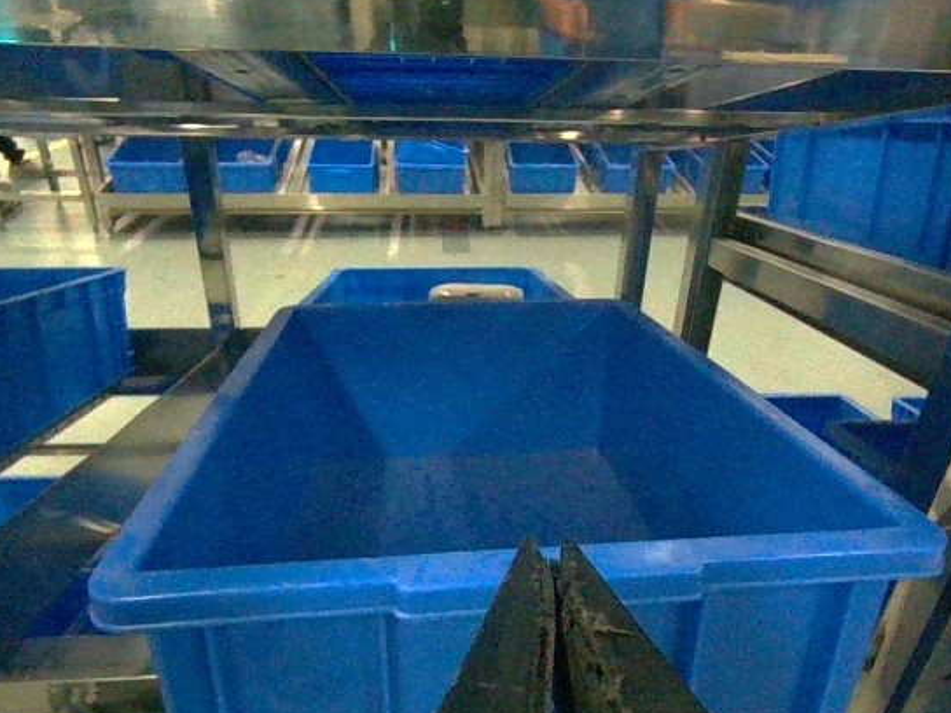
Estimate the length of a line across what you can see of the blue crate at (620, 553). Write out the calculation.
True span ≈ 33.9 cm
Edge pixels: (107, 553), (941, 553)
Span in the image = 941 - 107 = 834 px
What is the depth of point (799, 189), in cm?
108.4
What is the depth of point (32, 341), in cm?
82.4
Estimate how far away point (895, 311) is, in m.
0.649
